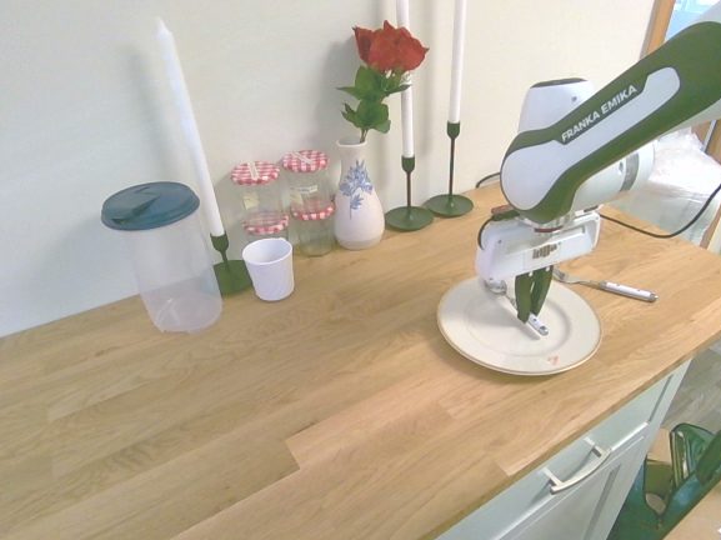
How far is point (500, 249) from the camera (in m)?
0.66
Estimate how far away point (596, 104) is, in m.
0.43
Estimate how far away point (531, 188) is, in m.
0.51
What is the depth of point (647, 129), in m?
0.40
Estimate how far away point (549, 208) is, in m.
0.51
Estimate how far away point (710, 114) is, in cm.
38.4
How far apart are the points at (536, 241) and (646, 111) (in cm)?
29.8
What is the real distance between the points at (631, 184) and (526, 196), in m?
0.13
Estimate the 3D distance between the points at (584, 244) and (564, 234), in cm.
4.5
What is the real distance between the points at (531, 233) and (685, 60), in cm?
31.9
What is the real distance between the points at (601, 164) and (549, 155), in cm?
5.4
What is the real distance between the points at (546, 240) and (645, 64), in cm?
32.0
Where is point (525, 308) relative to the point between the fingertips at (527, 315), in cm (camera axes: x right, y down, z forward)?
-1.0, -1.2, -2.5
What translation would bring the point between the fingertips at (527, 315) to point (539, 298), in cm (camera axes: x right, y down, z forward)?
1.0, -2.8, -2.6
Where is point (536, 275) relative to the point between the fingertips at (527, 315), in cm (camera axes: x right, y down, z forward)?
0.3, -6.1, -4.0
